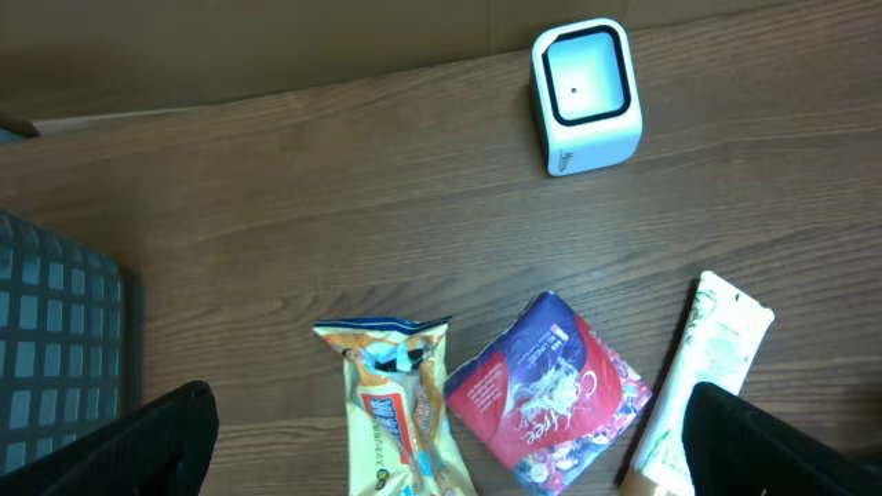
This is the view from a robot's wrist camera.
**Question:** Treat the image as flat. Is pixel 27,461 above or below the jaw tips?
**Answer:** Below

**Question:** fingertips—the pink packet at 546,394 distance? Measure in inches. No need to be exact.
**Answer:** About 11 inches

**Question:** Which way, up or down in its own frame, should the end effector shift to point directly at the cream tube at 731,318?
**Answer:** Down

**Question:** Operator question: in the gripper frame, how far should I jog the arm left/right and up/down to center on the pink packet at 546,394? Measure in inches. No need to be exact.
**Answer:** 3 inches right, 8 inches down

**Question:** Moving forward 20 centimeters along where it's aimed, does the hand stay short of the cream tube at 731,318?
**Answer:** Yes

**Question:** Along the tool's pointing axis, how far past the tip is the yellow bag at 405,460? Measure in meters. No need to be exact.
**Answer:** About 0.20 meters

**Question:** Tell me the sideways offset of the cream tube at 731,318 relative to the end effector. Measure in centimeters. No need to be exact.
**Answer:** 26 centimeters right

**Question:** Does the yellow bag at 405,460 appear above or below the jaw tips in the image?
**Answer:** Below

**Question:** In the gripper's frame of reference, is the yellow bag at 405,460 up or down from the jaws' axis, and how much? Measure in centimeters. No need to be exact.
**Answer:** 27 centimeters down

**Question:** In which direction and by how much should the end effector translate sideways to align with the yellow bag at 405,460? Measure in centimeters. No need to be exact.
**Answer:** 3 centimeters left

